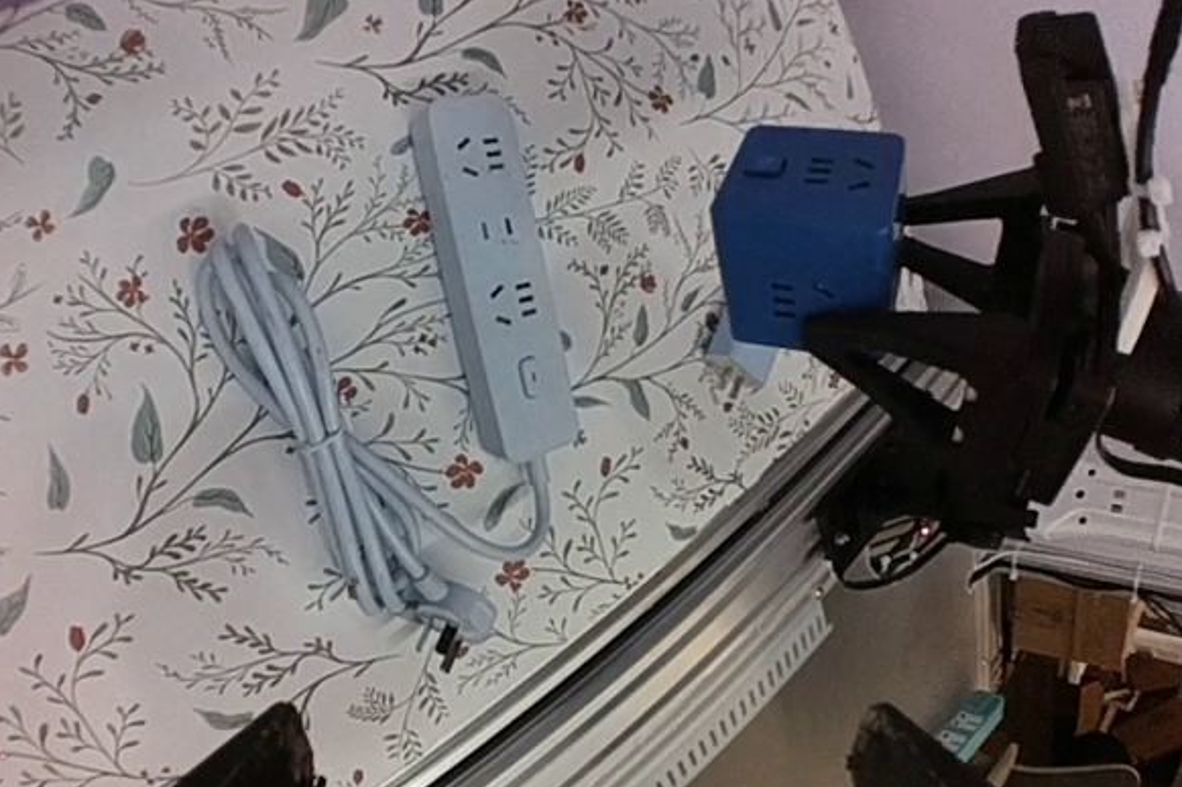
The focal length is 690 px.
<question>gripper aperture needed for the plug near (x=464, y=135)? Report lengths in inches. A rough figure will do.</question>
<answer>Maybe 2 inches.</answer>
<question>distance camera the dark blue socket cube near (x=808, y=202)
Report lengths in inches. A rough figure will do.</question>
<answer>It's about 8 inches away.</answer>
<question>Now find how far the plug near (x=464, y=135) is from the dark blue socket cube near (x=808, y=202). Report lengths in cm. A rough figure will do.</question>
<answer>About 17 centimetres apart.</answer>
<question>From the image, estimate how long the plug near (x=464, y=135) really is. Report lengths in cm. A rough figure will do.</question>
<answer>It's about 17 centimetres long.</answer>
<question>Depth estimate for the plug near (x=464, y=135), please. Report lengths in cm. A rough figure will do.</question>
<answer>It's about 30 centimetres away.</answer>
